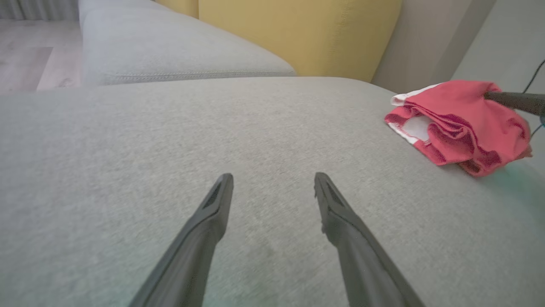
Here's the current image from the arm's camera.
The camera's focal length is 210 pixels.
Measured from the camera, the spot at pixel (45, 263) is 8.8 cm away.
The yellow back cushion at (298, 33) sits 68.3 cm from the camera.
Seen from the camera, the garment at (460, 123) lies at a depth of 22.5 cm.
